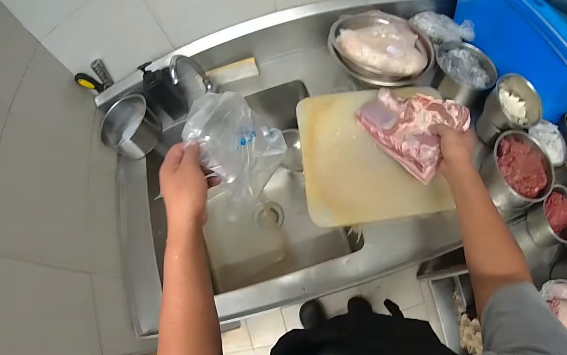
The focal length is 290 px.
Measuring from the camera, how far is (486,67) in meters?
0.620

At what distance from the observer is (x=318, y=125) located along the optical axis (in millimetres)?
681

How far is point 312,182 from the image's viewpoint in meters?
0.638

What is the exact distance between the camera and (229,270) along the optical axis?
934 mm

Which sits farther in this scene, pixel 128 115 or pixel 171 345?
pixel 128 115

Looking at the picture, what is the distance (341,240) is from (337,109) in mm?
442

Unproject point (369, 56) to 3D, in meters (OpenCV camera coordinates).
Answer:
(0.175, -0.263, 0.558)

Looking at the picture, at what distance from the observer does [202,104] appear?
1.395 ft

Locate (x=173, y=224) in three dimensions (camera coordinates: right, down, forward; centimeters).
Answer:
(-13.7, 5.4, 33.8)

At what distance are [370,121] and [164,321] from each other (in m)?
0.559

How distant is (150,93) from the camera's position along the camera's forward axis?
0.767 metres

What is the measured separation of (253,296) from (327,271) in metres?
0.175

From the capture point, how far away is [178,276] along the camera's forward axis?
1.065ft

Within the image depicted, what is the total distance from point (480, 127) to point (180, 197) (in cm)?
70.7

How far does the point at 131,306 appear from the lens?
616 mm

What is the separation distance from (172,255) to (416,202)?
501 millimetres

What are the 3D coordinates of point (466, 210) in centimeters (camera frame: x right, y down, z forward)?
(28.6, 4.2, 38.8)

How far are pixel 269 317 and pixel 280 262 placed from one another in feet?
1.645

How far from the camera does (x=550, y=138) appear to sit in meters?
0.491
